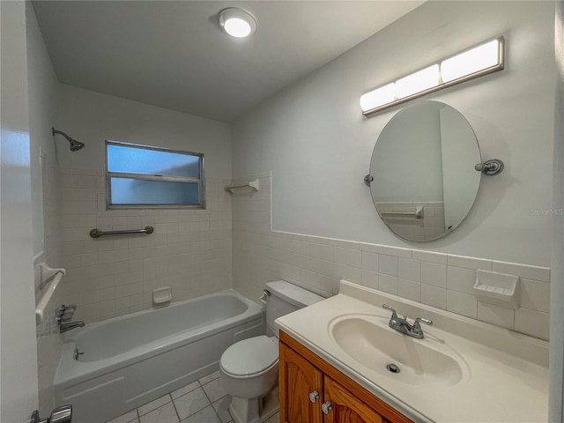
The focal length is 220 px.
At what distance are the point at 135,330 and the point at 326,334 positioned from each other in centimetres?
209

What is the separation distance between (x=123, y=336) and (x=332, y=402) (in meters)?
2.14

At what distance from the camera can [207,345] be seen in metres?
1.90

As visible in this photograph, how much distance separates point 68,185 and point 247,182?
155 cm

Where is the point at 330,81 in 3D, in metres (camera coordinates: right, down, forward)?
(0.34, -0.92, 1.57)

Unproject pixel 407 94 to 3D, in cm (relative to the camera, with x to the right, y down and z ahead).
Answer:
(66, -61, 117)

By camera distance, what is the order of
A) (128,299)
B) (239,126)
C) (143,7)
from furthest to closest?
(239,126) → (128,299) → (143,7)

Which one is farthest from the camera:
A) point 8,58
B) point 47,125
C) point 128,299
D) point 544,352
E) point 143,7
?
point 128,299

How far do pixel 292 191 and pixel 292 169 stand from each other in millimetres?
187

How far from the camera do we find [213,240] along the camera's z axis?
2697 mm

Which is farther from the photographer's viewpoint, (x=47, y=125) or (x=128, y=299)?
(x=128, y=299)

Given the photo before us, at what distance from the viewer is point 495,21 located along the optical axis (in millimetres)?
915

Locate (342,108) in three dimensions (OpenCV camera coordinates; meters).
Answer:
(0.41, -0.69, 1.49)

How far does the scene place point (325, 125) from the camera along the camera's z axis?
5.26ft

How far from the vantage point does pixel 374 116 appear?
1.32 meters

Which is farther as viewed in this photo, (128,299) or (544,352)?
(128,299)

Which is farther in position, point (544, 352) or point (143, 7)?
point (143, 7)

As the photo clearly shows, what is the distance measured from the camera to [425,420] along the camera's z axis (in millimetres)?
610

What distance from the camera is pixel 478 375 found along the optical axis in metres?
0.77

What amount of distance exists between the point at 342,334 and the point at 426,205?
0.78 metres

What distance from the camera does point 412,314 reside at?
113 centimetres

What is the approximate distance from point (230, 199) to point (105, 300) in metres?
1.57

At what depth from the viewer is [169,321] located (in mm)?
2348
